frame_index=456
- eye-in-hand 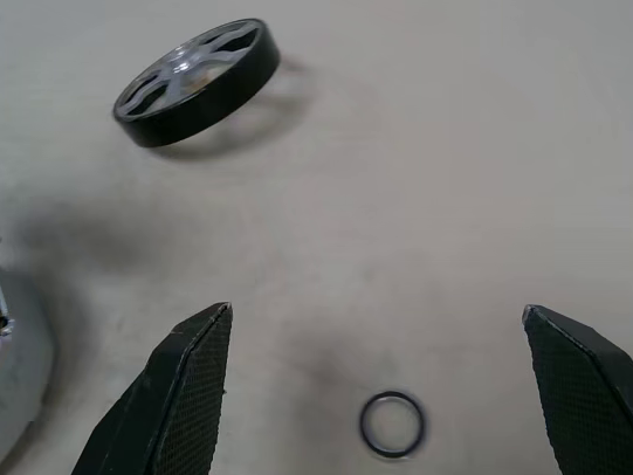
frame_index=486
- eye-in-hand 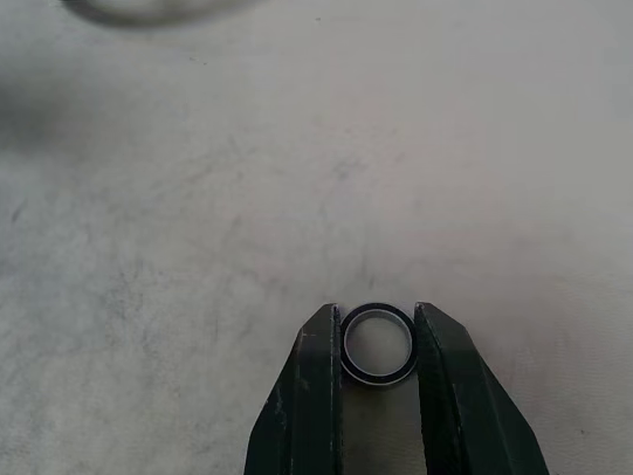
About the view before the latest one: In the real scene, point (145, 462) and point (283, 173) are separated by 146 mm, point to point.
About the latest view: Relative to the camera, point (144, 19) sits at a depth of 170 mm.
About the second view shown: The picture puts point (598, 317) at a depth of 106 mm.
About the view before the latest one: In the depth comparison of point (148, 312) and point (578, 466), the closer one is point (578, 466).
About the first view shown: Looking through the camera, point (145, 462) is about 61 mm away.
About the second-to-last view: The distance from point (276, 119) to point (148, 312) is 107 mm.
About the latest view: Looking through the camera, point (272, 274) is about 114 mm away.
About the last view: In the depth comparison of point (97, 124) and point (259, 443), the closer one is point (259, 443).
